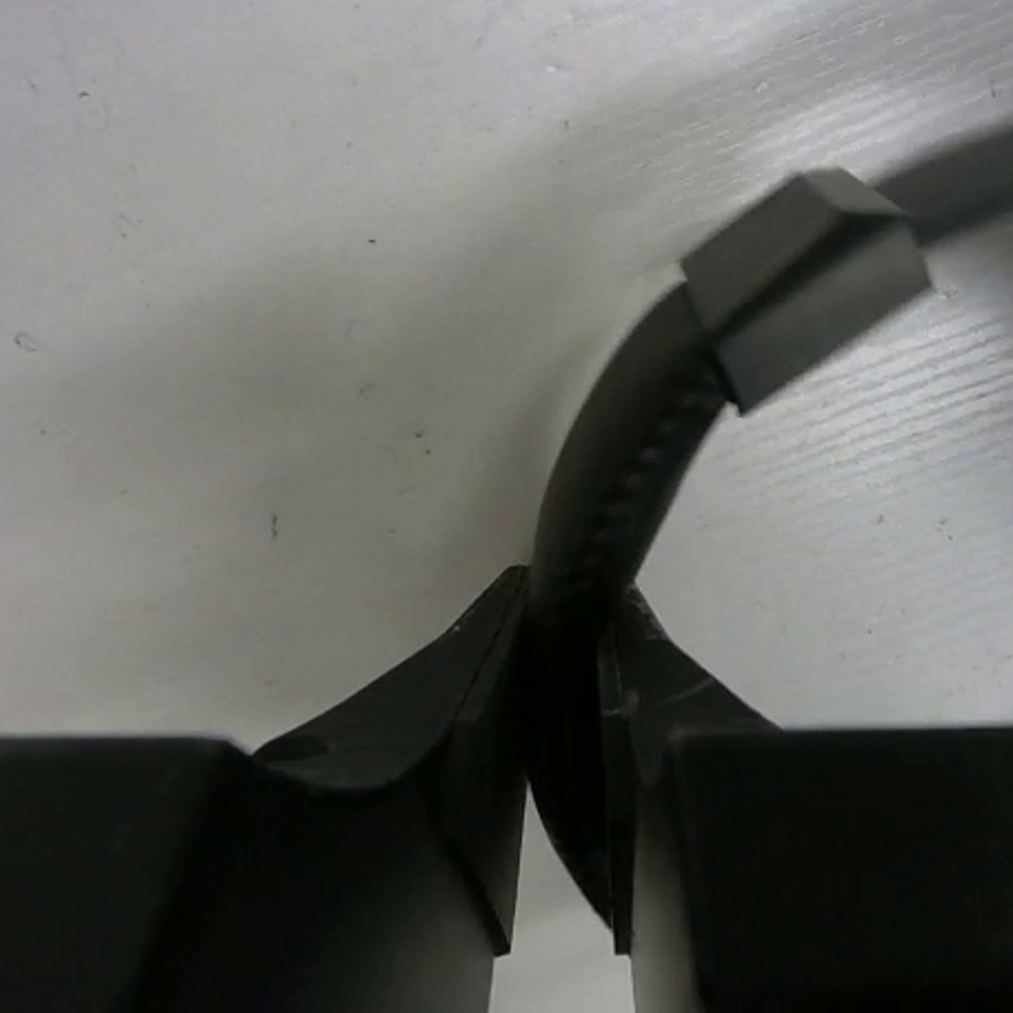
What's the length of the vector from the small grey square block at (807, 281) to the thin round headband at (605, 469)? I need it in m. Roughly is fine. Measured point to point, the small grey square block at (807, 281) and the thin round headband at (605, 469) are 0.03 metres apart.
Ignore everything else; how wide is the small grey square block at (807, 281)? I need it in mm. The estimated width of the small grey square block at (807, 281) is 25 millimetres.
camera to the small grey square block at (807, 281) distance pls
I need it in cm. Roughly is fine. Looking through the camera, the small grey square block at (807, 281) is about 9 centimetres away.
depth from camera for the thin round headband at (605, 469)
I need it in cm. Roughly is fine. Relative to the camera, the thin round headband at (605, 469) sits at a depth of 11 centimetres.
